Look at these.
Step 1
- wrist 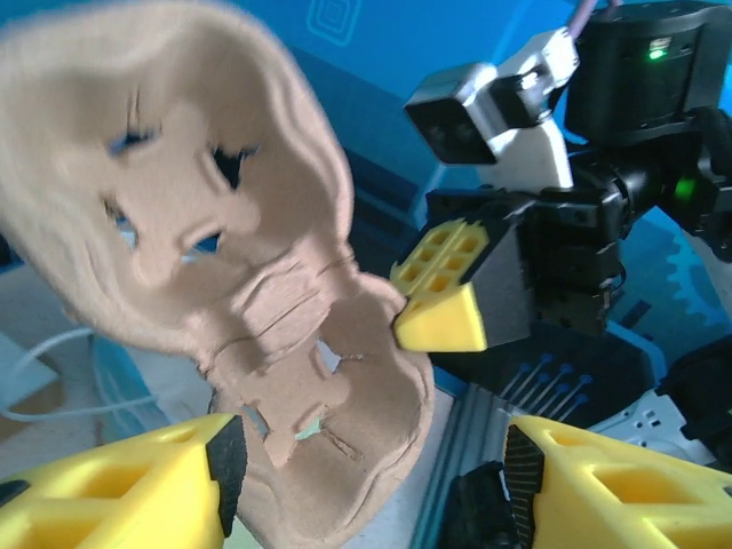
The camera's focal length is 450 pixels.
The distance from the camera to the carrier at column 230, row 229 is 18 centimetres.
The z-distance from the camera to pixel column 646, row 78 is 22 centimetres.
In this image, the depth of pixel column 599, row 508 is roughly 6 centimetres.
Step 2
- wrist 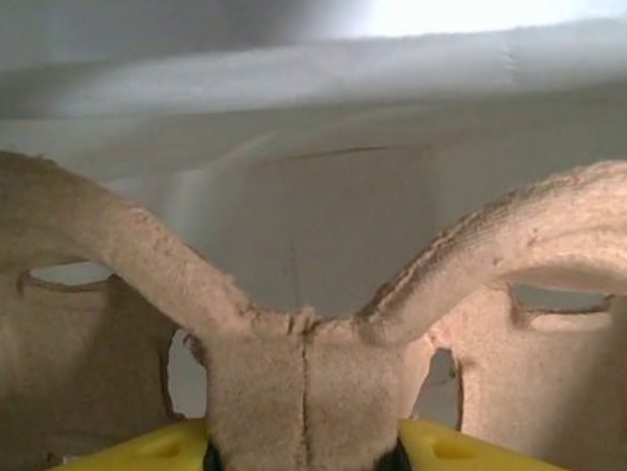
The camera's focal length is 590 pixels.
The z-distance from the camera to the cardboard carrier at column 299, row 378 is 7 centimetres.
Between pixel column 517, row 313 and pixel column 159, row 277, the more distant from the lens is pixel column 517, row 313.
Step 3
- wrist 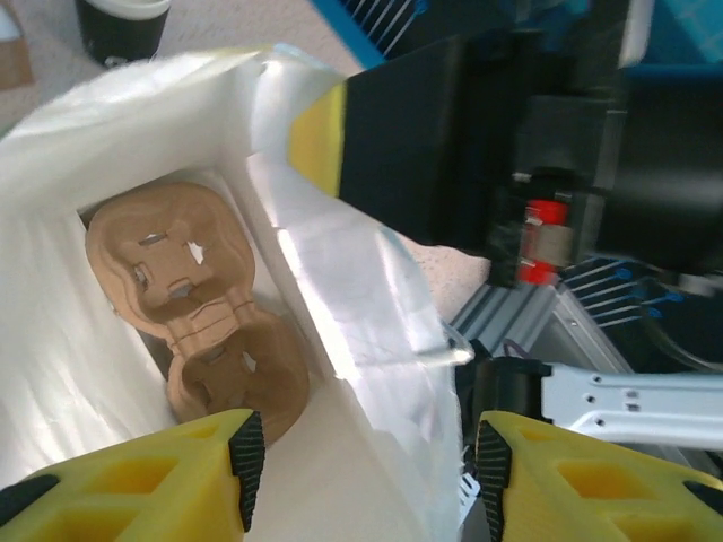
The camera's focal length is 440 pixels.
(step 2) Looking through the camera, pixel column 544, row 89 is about 28 centimetres away.
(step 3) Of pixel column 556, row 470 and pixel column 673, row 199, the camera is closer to pixel column 556, row 470.
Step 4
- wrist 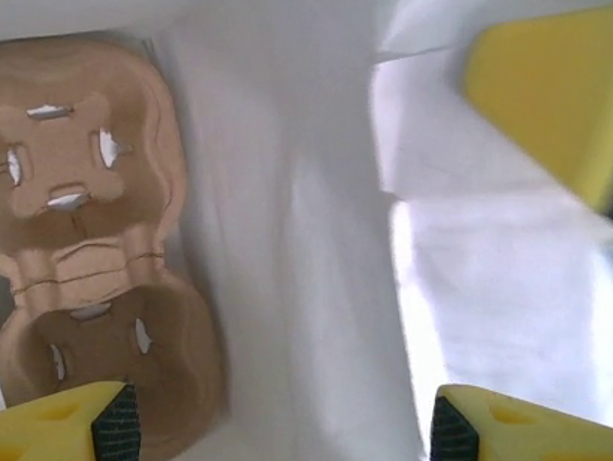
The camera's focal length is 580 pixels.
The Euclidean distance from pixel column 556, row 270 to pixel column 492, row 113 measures 4 centimetres.
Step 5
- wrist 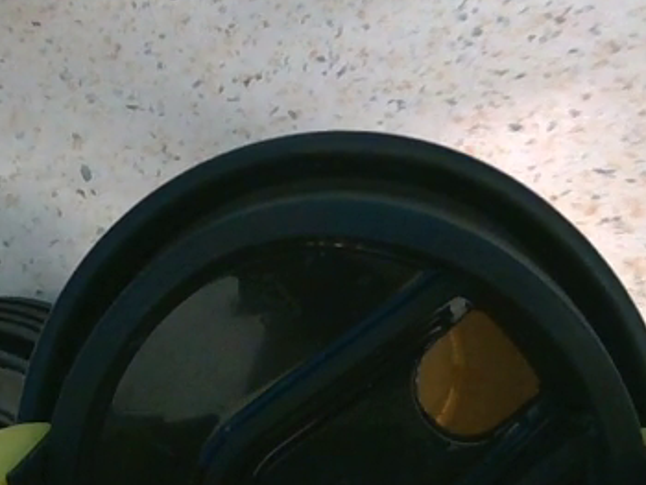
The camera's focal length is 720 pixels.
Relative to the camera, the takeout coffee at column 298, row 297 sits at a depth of 9 centimetres.
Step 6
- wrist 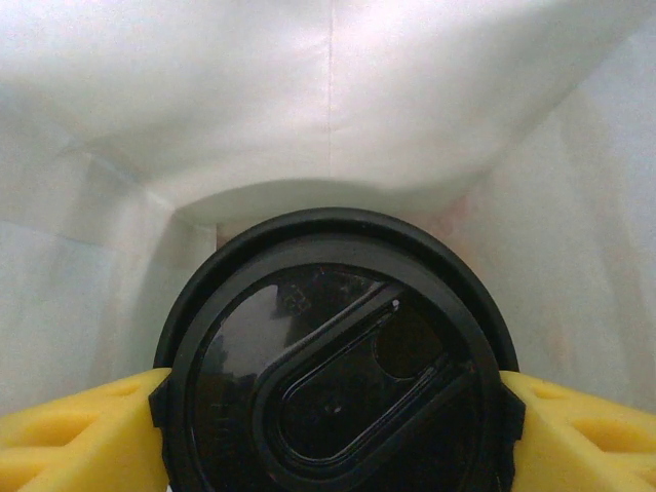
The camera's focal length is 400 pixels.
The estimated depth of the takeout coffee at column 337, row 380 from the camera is 8 centimetres.
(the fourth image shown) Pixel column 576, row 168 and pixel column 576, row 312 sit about 4 centimetres from each other.
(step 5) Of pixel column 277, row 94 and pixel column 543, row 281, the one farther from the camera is pixel column 277, row 94.
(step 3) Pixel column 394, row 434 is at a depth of 17 centimetres.
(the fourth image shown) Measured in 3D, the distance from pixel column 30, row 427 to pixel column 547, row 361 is 10 centimetres.
